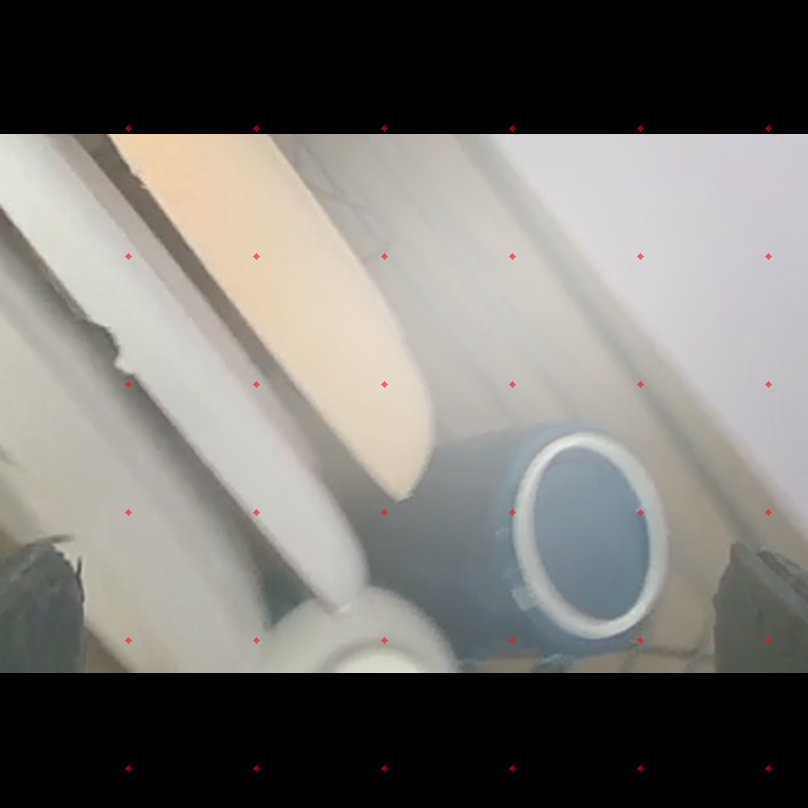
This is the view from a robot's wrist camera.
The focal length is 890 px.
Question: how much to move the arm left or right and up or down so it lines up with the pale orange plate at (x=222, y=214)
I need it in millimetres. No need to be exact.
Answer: left: 38 mm, then up: 5 mm

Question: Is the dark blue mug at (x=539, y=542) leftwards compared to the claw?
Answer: no

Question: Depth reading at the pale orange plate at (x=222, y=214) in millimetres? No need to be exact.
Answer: 186 mm

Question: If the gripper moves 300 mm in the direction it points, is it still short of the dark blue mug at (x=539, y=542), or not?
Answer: no

